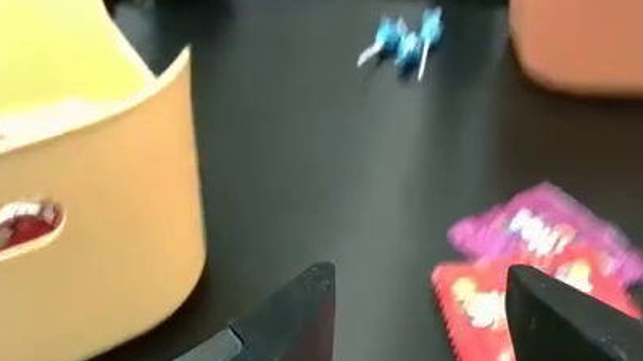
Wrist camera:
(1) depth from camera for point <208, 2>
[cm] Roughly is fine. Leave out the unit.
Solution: 58
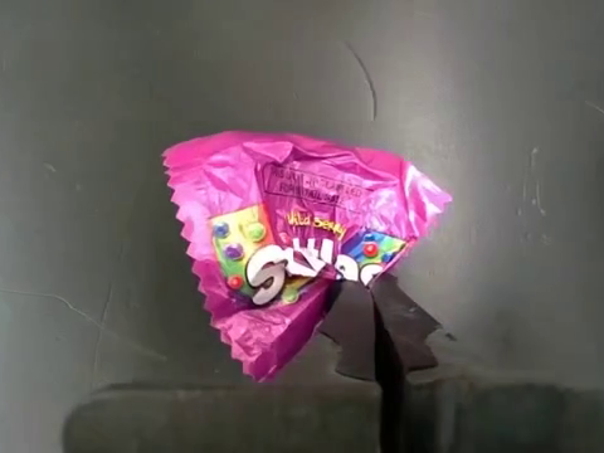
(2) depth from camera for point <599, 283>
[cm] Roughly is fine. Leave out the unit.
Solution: 11
